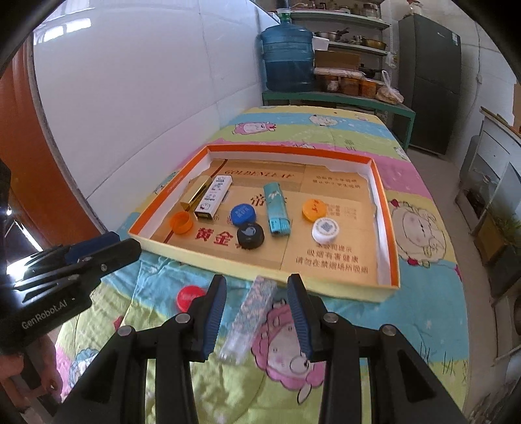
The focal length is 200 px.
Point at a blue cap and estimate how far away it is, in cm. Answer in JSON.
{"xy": [243, 214], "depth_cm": 23.7}
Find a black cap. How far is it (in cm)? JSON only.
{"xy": [250, 234], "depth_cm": 21.7}
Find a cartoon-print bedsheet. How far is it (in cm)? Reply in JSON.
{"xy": [277, 386], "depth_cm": 12.3}
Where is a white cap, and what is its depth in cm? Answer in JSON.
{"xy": [326, 228], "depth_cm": 20.8}
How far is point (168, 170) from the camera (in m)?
0.375
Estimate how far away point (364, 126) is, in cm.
47.4
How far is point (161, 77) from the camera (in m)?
0.281
